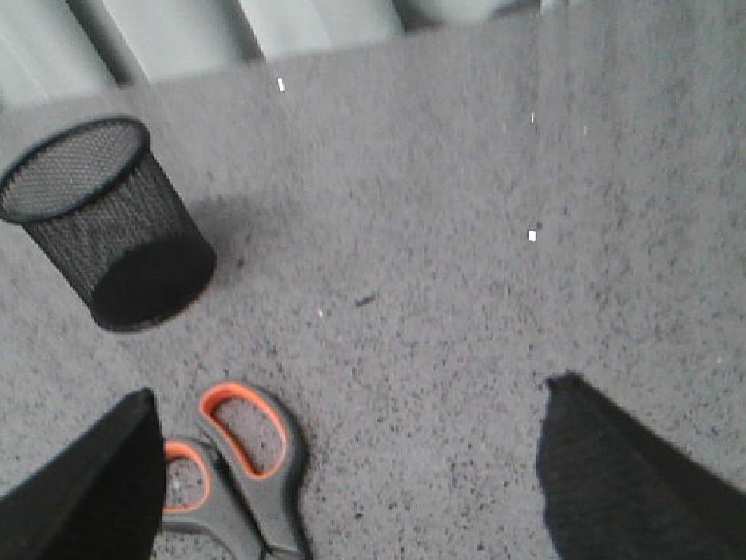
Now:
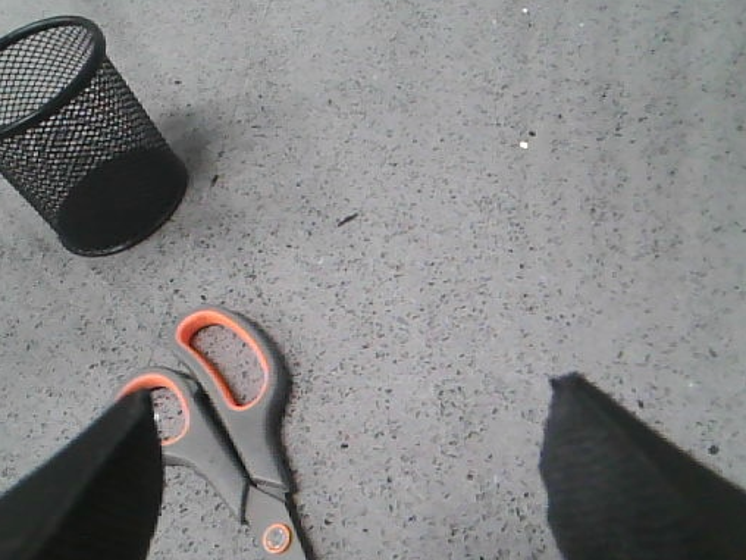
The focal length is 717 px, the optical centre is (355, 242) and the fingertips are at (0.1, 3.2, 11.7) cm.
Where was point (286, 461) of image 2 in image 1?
[302, 530]
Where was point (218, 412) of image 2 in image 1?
[237, 480]
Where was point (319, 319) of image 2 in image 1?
[336, 394]
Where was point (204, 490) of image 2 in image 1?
[221, 557]
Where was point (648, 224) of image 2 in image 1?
[650, 309]
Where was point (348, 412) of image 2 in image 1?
[363, 483]
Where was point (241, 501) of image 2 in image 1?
out of view
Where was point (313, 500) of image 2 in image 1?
out of view
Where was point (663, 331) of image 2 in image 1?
[665, 409]
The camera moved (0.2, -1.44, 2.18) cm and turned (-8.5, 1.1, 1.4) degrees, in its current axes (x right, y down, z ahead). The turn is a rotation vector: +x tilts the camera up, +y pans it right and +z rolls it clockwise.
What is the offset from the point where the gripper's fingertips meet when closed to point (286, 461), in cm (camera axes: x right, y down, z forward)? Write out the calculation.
Same point in image 1: (302, 530)
Lens distortion: small
Without the rotation = (302, 530) rotated by (8.5, -1.1, -1.4) degrees = (296, 414)
Shift in y = 414 - 461 = -47 px
Pixels from centre = 414 - 242 = 172 px
Depth = (focal length * move down - pixels from centre * move ahead) / shift = (717 * (-1.44) - 172 * 2.18) / (-47) = (-1032.48 - 374.96) / (-47) = -1407.44 / (-47) = 29.9 cm
Right of the camera = (x - centre x) * depth / focal length = (286 - 355) * 29.9 / 717 = -2.9 cm
Down from the camera = (y - centre y) * depth / focal length = (461 - 242) * 29.9 / 717 = 9.1 cm
From the fingertips = (right, down, depth) - fingertips = (-2.9, 9.1, 29.9) - (0.1, 3.2, 11.7) = (-3.0, 5.9, 18.2) cm
Is that point where the fingertips would close? no
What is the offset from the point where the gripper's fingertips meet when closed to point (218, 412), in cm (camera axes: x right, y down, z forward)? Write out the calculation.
Same point in image 1: (237, 480)
Lens distortion: small
Without the rotation = (237, 480) rotated by (8.5, -1.1, -1.4) degrees = (232, 370)
Shift in y = 370 - 412 = -42 px
Pixels from centre = 370 - 242 = 128 px
Depth = (focal length * move down - pixels from centre * move ahead) / shift = (717 * (-1.44) - 128 * 2.18) / (-42) = (-1032.48 - 279.04) / (-42) = -1311.52 / (-42) = 31.2 cm
Right of the camera = (x - centre x) * depth / focal length = (218 - 355) * 31.2 / 717 = -6.0 cm
Down from the camera = (y - centre y) * depth / focal length = (412 - 242) * 31.2 / 717 = 7.4 cm
From the fingertips = (right, down, depth) - fingertips = (-6.0, 7.4, 31.2) - (0.1, 3.2, 11.7) = (-6.1, 4.2, 19.5) cm
Is that point where the fingertips would close? no
